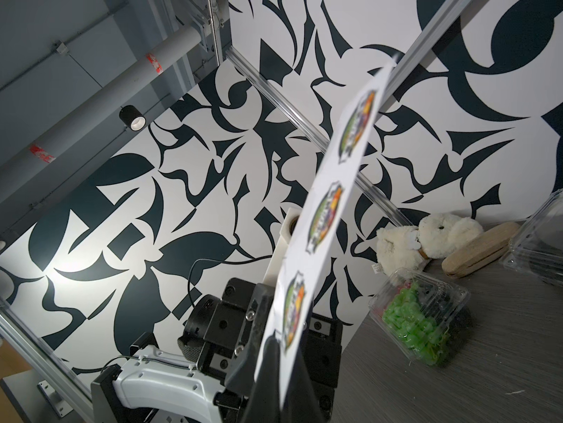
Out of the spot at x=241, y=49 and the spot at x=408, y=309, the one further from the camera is the spot at x=241, y=49.
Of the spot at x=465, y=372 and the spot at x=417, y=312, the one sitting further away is the spot at x=417, y=312.
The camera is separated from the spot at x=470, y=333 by seventeen inches.
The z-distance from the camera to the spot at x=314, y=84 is twenty-eight inches.
